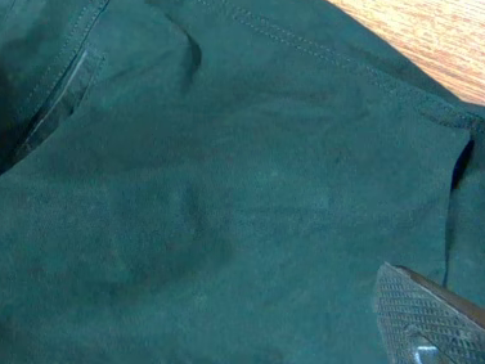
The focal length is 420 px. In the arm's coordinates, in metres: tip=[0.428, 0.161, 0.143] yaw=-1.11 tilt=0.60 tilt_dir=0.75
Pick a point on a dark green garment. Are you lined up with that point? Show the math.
Dark green garment: pixel (205, 152)
Spot straight below the gripper: (237, 229)
Gap right in the image ≈ -0.020 m
Gap up in the image ≈ 0.045 m
Image right, in the arm's axes = (cos(yaw), sin(yaw)) = (cos(-1.11), sin(-1.11)) = (0.445, -0.896)
Image up, in the arm's axes = (-sin(yaw), cos(yaw)) = (0.896, 0.445)
Move = gap right · image right + gap up · image up = -0.020 · (0.445, -0.896) + 0.045 · (0.896, 0.445) = (0.031, 0.038) m
Target = tip + move = (0.428, 0.161) + (0.031, 0.038) = (0.459, 0.199) m
Length of the move = √(0.031² + 0.038²) = 0.049 m
Lined up (within 0.02 m)? 0.049 ≥ 0.02, so no
